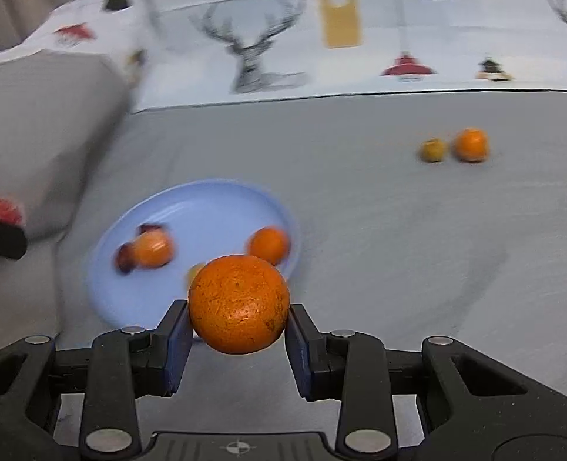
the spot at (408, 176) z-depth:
46 cm.
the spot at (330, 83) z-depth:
63 cm.
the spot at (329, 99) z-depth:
60 cm.
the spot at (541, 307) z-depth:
32 cm.
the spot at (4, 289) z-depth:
36 cm.
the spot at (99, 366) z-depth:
8 cm.
